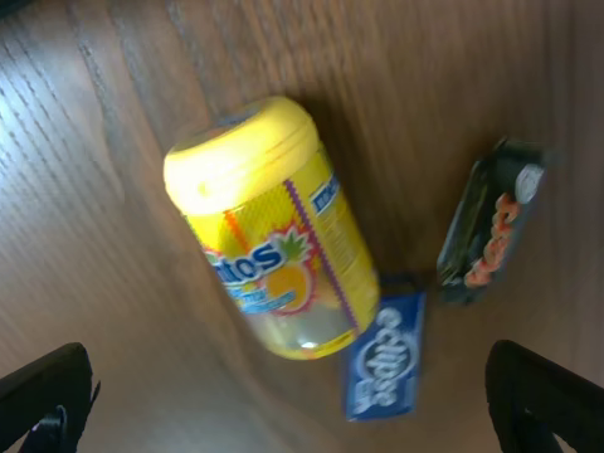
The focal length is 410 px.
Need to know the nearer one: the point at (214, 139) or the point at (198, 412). The point at (214, 139).
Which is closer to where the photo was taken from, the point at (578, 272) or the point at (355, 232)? The point at (355, 232).
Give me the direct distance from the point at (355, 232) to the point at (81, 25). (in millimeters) ~129 mm.
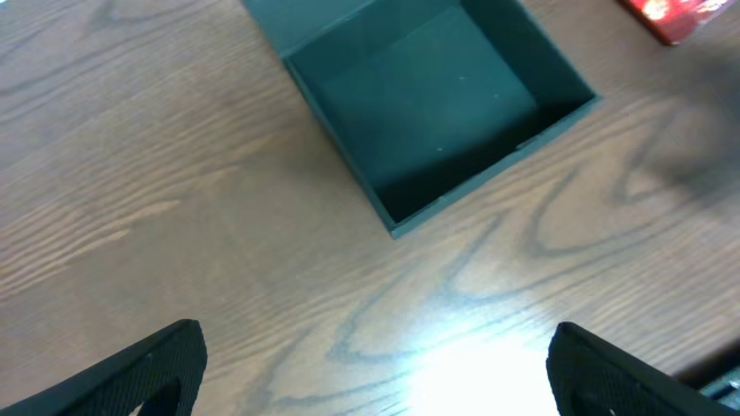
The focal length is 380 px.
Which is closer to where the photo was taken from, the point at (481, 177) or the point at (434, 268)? The point at (481, 177).
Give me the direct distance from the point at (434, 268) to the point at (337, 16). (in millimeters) ~245 mm.
